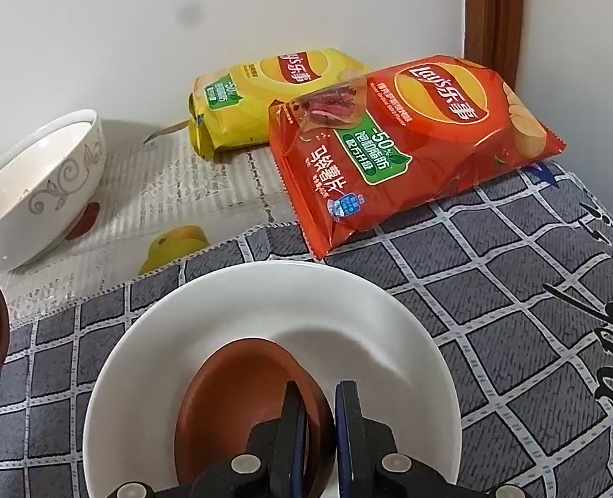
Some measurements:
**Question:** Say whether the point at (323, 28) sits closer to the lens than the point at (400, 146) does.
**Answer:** No

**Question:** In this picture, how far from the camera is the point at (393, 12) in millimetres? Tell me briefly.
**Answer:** Maybe 368 millimeters.

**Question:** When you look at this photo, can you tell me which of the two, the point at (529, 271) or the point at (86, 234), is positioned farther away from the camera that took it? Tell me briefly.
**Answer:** Farther: the point at (86, 234)

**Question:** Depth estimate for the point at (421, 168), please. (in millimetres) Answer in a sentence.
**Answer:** The point at (421, 168) sits about 196 millimeters away.

